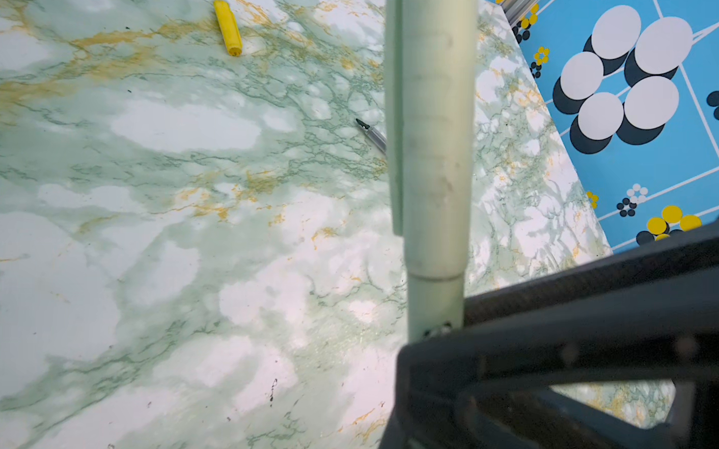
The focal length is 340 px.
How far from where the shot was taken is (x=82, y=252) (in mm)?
219

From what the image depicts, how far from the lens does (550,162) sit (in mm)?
496

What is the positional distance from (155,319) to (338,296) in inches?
4.28

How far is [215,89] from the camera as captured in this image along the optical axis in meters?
0.286

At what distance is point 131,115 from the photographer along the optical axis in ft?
0.833

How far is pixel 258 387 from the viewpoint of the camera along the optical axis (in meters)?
0.229

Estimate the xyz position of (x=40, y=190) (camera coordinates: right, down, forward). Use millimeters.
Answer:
(-163, -17, 222)

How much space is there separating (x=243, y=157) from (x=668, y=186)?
61.2 centimetres

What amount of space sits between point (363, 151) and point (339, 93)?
6.0 cm

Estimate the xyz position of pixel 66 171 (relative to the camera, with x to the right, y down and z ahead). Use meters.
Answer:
(-0.158, -0.028, 0.229)

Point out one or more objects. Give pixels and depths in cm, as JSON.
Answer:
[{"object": "pale green cap", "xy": [431, 110], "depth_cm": 5.5}, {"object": "yellow cap", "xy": [227, 26], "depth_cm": 29.7}]

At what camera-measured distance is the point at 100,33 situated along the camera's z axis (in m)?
0.263

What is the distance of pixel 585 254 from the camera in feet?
1.496

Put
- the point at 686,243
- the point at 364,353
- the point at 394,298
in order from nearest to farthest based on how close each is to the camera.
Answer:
the point at 686,243, the point at 364,353, the point at 394,298

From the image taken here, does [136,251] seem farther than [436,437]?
Yes

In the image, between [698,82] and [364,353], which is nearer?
[364,353]

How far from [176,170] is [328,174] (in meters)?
0.105

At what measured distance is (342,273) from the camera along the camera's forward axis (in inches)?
10.94
